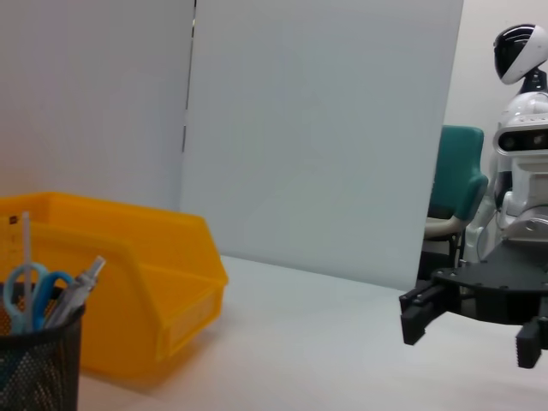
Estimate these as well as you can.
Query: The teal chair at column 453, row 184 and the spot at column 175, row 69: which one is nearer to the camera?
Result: the spot at column 175, row 69
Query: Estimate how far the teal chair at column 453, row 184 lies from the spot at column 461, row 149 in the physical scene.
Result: roughly 12.3 centimetres
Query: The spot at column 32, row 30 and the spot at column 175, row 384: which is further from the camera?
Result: the spot at column 32, row 30
